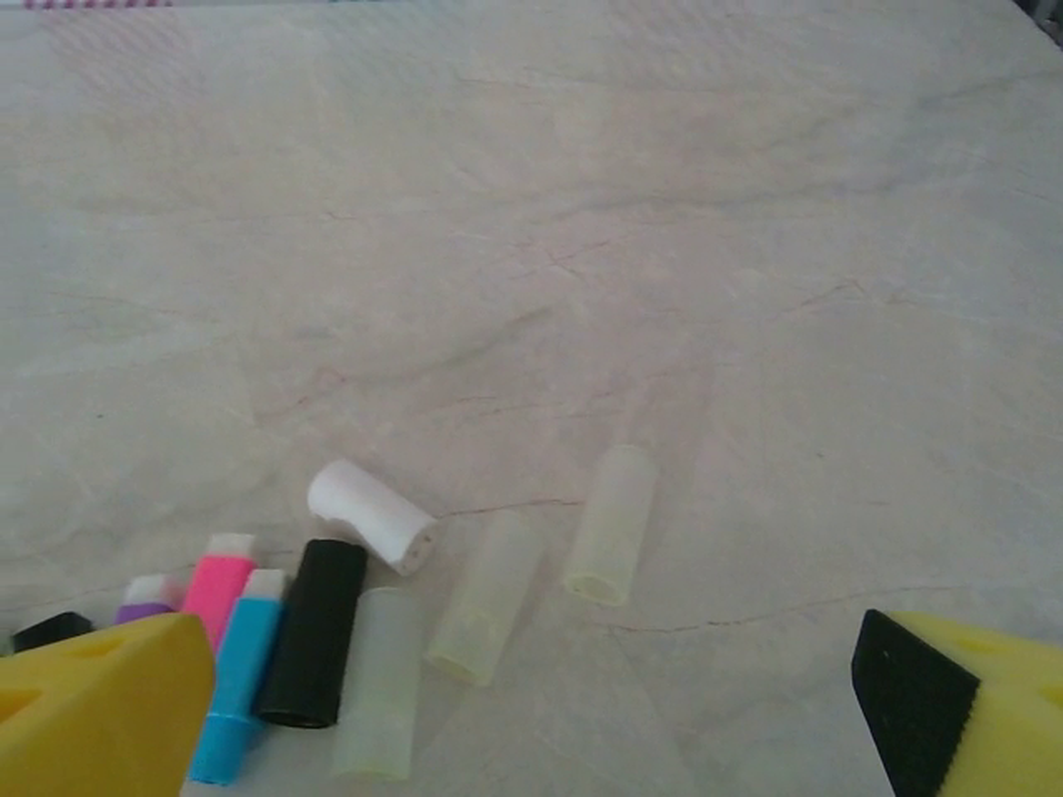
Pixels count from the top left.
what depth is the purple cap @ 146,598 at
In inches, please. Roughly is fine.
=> 6
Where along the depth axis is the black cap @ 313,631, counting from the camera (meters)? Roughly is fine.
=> 0.14
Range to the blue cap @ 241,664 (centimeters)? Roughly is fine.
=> 13
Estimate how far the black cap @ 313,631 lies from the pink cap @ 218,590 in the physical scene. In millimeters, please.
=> 25
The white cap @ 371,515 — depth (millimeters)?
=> 153
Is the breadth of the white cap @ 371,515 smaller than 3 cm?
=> yes
